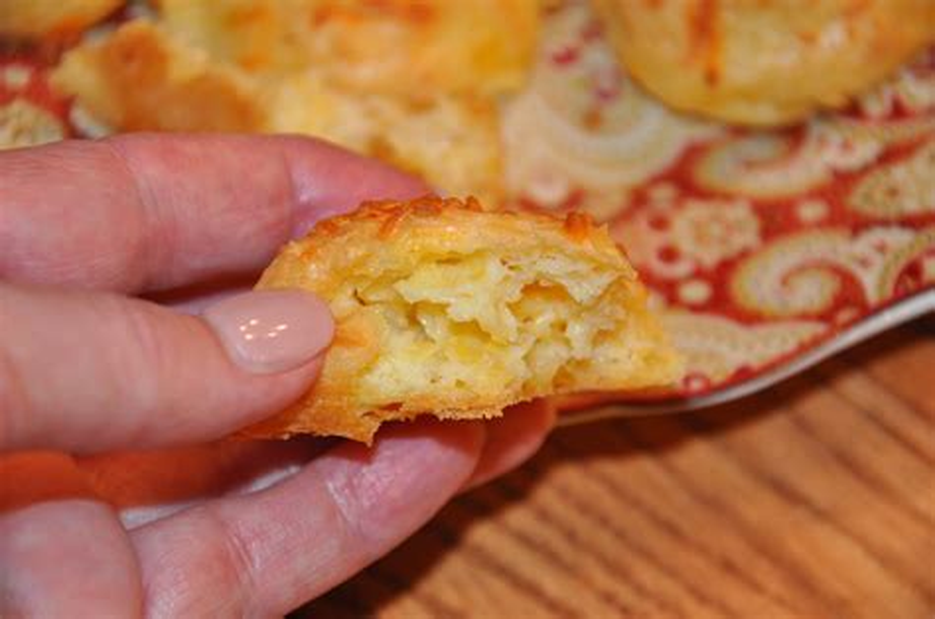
How far away from the viewer does the baked pastry at (464, 316) sit (inches)? Answer in JSON. Answer: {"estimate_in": 9.6}
